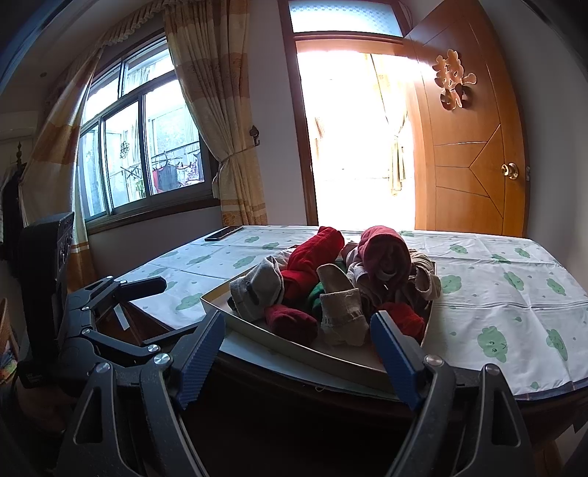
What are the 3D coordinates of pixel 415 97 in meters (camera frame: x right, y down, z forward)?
(0.715, -0.950, 1.002)

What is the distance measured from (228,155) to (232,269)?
2.931ft

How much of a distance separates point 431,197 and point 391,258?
1178 mm

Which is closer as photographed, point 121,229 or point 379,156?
point 121,229

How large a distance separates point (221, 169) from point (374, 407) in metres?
1.247

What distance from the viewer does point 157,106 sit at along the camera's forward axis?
110.9cm

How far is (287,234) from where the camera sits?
0.683 m

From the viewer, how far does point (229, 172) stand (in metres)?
1.139

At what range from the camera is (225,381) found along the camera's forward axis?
0.215 metres

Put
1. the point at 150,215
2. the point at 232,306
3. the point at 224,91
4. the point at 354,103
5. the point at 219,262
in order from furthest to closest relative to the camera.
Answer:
the point at 354,103
the point at 150,215
the point at 224,91
the point at 219,262
the point at 232,306

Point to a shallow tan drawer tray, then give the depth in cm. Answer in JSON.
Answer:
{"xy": [330, 357], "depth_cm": 18.6}

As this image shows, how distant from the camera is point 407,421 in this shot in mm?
130

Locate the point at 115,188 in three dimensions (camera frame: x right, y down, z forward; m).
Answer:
(-1.503, -0.524, 1.358)

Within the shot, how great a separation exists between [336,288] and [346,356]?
0.079 metres

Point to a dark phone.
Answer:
(223, 232)

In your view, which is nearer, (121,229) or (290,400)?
(290,400)

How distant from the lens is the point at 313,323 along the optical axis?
0.777 ft

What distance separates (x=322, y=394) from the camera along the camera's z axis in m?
0.175

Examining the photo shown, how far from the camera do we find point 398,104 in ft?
6.379
